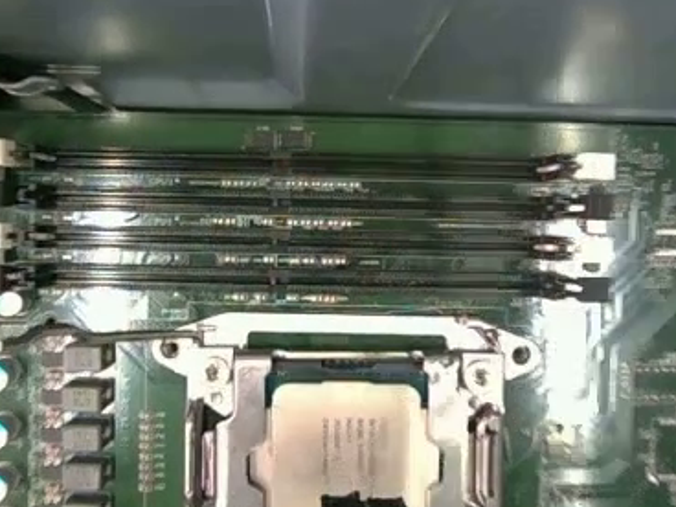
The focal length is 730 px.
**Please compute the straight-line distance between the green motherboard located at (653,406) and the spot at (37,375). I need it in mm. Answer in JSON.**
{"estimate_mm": 169}

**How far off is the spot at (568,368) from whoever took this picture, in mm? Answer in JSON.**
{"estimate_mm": 201}

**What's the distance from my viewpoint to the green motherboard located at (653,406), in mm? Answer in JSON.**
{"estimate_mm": 203}

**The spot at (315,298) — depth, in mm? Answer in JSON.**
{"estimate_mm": 196}

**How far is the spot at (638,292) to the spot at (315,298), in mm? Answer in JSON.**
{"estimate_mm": 89}

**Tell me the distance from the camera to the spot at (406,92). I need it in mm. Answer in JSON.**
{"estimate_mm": 176}

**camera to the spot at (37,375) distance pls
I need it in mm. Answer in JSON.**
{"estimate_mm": 194}

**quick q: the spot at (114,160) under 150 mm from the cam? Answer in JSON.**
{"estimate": false}

